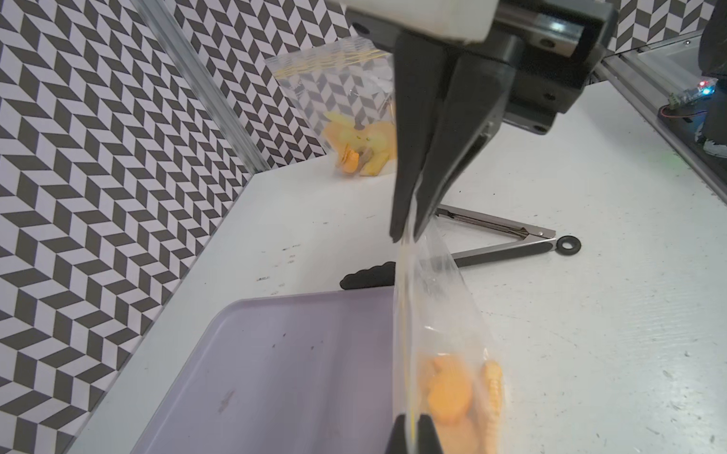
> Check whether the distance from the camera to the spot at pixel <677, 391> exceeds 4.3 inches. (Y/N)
Y.
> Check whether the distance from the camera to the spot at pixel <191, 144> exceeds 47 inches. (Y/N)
N.
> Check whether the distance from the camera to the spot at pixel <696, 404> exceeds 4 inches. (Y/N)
Y.
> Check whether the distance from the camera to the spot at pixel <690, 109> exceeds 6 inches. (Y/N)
Y.
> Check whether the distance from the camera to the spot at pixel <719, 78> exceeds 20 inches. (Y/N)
N.
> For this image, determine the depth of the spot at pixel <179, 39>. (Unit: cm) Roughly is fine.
64 centimeters.
